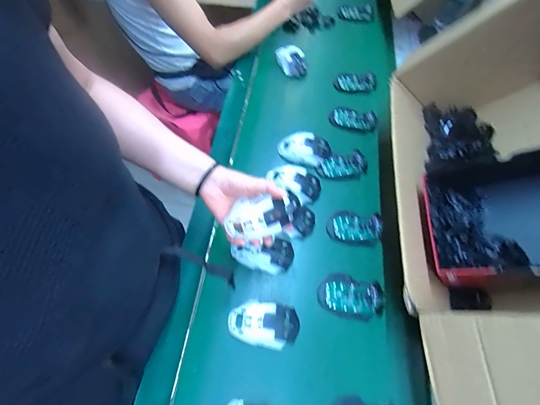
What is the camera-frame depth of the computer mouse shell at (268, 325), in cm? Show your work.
Edges: (227, 317), (298, 332)
Actual size across the view: about 12.1 cm
Size in pixels = sqrt((298 - 227)^2 + (332 - 317)^2) = 73 px
Focal length: about 280 px
Distance from the camera = focal length * actual size / size in pixels = 280 * 12.1 / 73 = 46.4 cm
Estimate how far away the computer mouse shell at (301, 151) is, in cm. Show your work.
Edges: (279, 142), (331, 155)
Actual size across the view: about 12.1 cm
Size in pixels = sqrt((331 - 279)^2 + (155 - 142)^2) = 54 px
Distance from the camera = focal length * actual size / size in pixels = 280 * 12.1 / 54 = 62.7 cm
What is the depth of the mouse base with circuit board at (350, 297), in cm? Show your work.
Edges: (317, 289), (384, 305)
Actual size across the view: about 12.3 cm
Size in pixels = sqrt((384 - 317)^2 + (305 - 289)^2) = 69 px
Distance from the camera = focal length * actual size / size in pixels = 280 * 12.3 / 69 = 49.9 cm
